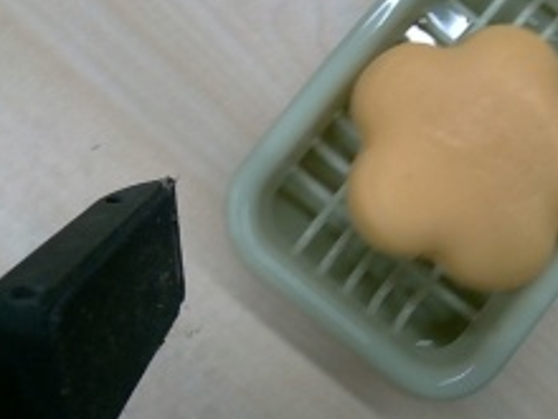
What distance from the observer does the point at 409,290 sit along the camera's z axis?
151 mm

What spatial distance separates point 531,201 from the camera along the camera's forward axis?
0.384ft

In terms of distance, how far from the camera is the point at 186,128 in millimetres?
173

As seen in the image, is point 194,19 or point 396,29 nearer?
point 396,29

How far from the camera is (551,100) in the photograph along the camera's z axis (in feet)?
0.387

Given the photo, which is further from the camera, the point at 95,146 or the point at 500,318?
the point at 95,146

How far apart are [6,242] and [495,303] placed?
0.464 feet

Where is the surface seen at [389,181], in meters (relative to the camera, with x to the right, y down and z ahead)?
(0.025, -0.006, 0.121)

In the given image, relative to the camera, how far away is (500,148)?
118 millimetres

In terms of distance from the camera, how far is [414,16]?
14.9 centimetres

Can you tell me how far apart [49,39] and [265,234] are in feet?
0.310

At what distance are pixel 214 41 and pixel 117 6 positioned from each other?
0.103 ft

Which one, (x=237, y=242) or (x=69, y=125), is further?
(x=69, y=125)

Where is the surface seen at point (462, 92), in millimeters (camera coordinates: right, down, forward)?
(42, -27, 120)

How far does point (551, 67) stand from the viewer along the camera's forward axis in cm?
12.2

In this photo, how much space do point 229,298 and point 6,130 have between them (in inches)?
3.27

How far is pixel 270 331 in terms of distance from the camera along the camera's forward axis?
0.560 feet

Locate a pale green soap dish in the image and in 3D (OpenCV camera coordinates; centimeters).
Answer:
(270, 184), at (-0.2, -0.7, 14.4)
